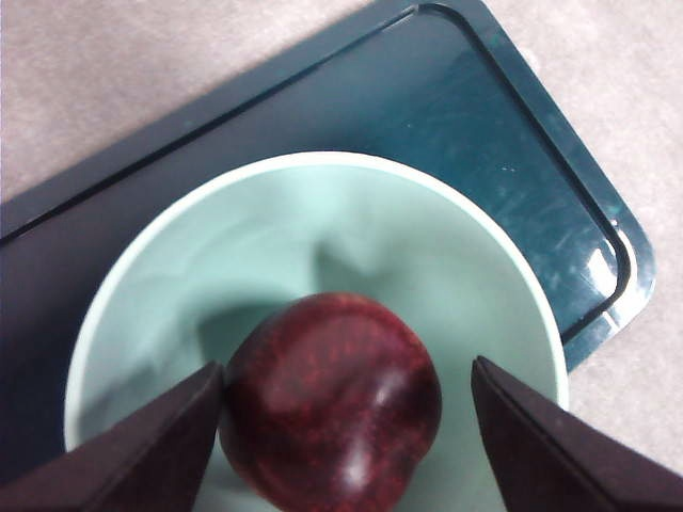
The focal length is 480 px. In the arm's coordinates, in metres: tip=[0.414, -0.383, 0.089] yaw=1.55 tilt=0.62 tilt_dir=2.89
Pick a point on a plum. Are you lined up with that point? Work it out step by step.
Plum: at (331, 401)
Where the gripper would land if it went straight down: (353, 372)
Gap right in the image ≈ -0.008 m
Gap up in the image ≈ -0.006 m
Image right, in the arm's axes = (cos(yaw), sin(yaw)) = (cos(1.55), sin(1.55)) = (0.021, 1.000)
Image up, in the arm's axes = (-sin(yaw), cos(yaw)) = (-1.000, 0.021)
Move = gap right * image right + gap up * image up = -0.008 * (0.021, 1.000) + (-0.006) * (-1.000, 0.021) = (0.006, -0.008) m
Target = tip + move = (0.414, -0.383) + (0.006, -0.008) = (0.420, -0.391) m
Length of the move = sqrt(0.006^2 + (-0.008)^2) = 0.010 m
Lined up (within 0.02 m)? 0.010 < 0.02, so yes
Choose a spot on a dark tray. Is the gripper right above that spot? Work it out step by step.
Dark tray: at (513, 116)
Where the gripper would land if it went straight down: (353, 372)
Gap right in the image ≈ 0.078 m
Gap up in the image ≈ 0.106 m
Image right, in the arm's axes = (cos(yaw), sin(yaw)) = (cos(1.55), sin(1.55)) = (0.021, 1.000)
Image up, in the arm's axes = (-sin(yaw), cos(yaw)) = (-1.000, 0.021)
Move = gap right * image right + gap up * image up = 0.078 * (0.021, 1.000) + 0.106 * (-1.000, 0.021) = (-0.104, 0.080) m
Target = tip + move = (0.414, -0.383) + (-0.104, 0.080) = (0.310, -0.303) m
Length of the move = sqrt((-0.104)^2 + 0.080^2) = 0.131 m
Lined up (within 0.02 m)? 0.131 >= 0.02, so no
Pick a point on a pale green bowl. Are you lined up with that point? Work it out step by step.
Pale green bowl: at (458, 246)
Where the gripper would land if it went straight down: (353, 372)
Gap right in the image ≈ 0.033 m
Gap up in the image ≈ 0.037 m
Image right, in the arm's axes = (cos(yaw), sin(yaw)) = (cos(1.55), sin(1.55)) = (0.021, 1.000)
Image up, in the arm's axes = (-sin(yaw), cos(yaw)) = (-1.000, 0.021)
Move = gap right * image right + gap up * image up = 0.033 * (0.021, 1.000) + 0.037 * (-1.000, 0.021) = (-0.036, 0.034) m
Target = tip + move = (0.414, -0.383) + (-0.036, 0.034) = (0.378, -0.349) m
Length of the move = sqrt((-0.036)^2 + 0.034^2) = 0.050 m
Lined up (within 0.02 m)? 0.050 >= 0.02, so no
